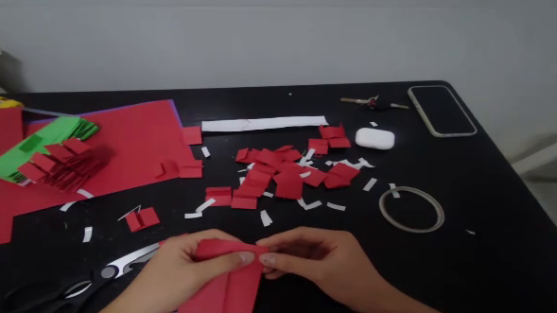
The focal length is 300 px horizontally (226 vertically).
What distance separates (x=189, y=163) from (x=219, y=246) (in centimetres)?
19.0

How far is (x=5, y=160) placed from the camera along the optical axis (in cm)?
40.7

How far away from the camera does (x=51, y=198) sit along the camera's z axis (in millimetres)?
389

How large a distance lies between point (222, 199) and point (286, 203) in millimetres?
88

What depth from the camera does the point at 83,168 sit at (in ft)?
1.297

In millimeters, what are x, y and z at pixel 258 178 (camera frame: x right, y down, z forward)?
(-30, 43, 425)

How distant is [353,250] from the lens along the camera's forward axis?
293 mm

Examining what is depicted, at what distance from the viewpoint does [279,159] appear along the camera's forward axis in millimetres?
454

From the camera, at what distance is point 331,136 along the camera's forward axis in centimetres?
49.3

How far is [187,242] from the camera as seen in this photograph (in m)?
0.294

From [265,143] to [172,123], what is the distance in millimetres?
162

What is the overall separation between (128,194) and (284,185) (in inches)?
8.54

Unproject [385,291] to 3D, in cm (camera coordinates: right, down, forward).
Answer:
(9.7, 16.5, 26.8)

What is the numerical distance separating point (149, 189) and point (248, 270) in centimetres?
21.2

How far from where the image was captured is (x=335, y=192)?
42.6 cm

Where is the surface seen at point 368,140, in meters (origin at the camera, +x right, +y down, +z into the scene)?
(0.140, -0.033, 0.483)

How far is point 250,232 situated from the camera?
0.375m

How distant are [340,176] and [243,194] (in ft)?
0.476
